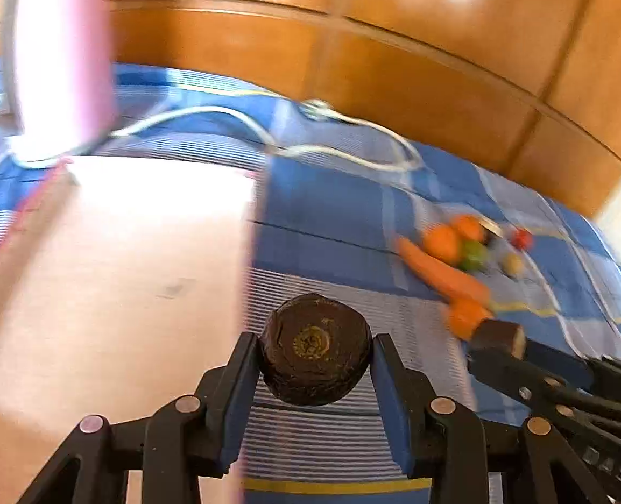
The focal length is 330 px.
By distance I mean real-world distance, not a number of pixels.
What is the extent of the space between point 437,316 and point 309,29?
398 millimetres

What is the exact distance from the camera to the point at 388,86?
0.44m

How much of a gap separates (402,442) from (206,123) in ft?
1.26

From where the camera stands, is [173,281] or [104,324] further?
[173,281]

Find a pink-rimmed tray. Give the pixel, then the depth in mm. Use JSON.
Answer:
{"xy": [101, 310], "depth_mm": 179}

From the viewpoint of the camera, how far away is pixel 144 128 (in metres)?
0.34

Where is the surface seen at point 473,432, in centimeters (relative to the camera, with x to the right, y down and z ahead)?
(3.8, 4.2, 6.2)

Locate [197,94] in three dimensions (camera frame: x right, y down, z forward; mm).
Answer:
(-162, -225, 415)

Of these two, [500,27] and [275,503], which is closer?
[275,503]

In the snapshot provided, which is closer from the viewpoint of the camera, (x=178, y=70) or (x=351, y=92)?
(x=178, y=70)

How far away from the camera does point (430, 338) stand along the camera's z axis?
238 millimetres

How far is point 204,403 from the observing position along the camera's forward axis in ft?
0.25

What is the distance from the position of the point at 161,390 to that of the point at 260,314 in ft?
0.27

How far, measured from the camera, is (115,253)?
21.2 cm

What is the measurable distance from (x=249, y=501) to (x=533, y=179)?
27.36 inches

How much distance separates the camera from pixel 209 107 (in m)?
0.40

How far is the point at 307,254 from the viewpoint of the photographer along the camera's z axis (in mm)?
267

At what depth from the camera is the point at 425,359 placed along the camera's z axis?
0.22m
